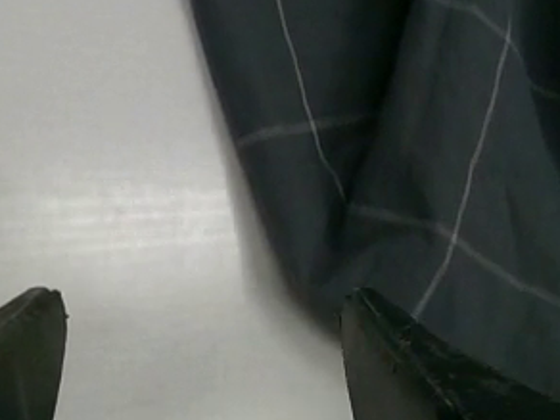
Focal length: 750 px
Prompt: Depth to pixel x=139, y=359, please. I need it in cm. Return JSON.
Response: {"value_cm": 25.5}

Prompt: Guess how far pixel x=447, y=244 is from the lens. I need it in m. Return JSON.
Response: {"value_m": 0.287}

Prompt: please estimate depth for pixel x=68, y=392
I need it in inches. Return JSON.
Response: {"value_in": 9.5}

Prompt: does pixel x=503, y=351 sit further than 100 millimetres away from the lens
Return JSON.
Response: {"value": true}

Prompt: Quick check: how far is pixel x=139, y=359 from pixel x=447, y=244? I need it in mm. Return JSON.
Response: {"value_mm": 122}

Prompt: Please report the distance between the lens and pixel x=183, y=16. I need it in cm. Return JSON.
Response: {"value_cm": 28.2}

